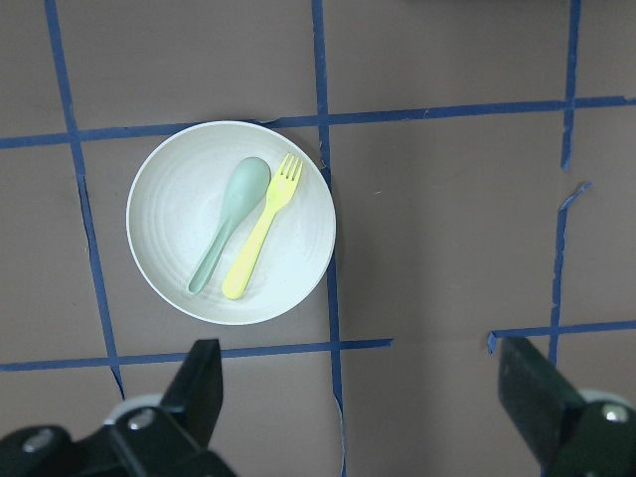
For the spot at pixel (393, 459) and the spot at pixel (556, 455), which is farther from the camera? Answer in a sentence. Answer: The spot at pixel (393, 459) is deeper.
